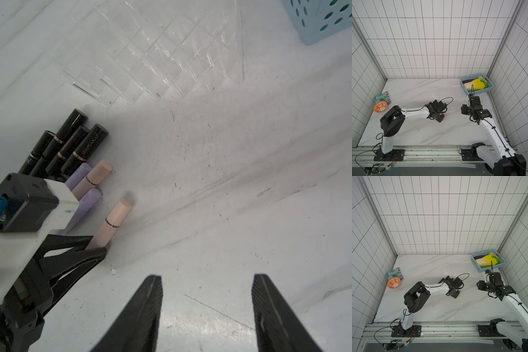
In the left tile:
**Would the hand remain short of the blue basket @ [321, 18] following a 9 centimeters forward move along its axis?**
Yes.

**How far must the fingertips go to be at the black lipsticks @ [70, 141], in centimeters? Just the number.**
29.0

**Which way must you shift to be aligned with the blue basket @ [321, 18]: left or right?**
right

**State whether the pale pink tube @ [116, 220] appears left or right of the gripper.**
left

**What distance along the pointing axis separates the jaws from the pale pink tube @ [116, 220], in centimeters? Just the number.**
14.6

